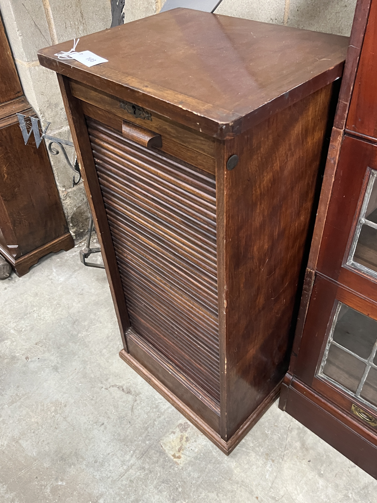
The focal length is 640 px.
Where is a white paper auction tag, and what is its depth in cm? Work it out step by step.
Position in the image: (88, 58)
Edges: (70, 55), (107, 61)
Span in pixels = sqrt((107 - 70)**2 + (61 - 55)**2) = 37 px
True span ~ 6.9 cm
Depth = focal length * true span / span in pixels = 640 * 6.9 / 37 = 119.4 cm
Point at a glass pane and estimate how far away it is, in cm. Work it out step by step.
Position in the image: (344, 368)
Edges: (328, 348), (358, 385)
Span in pixels = sqrt((358 - 328)**2 + (385 - 348)**2) = 48 px
True span ~ 10.4 cm
Depth = focal length * true span / span in pixels = 640 * 10.4 / 48 = 138.7 cm
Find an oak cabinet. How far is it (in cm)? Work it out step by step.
Position in the image: (204, 196)
Edges: (195, 12), (222, 449)
Span in pixels = sqrt((222 - 195)**2 + (449 - 12)**2) = 438 px
True span ~ 83.6 cm
Depth = focal length * true span / span in pixels = 640 * 83.6 / 438 = 122.2 cm
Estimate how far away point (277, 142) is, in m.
1.088
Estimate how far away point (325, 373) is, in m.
1.457
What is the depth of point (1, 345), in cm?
186.1
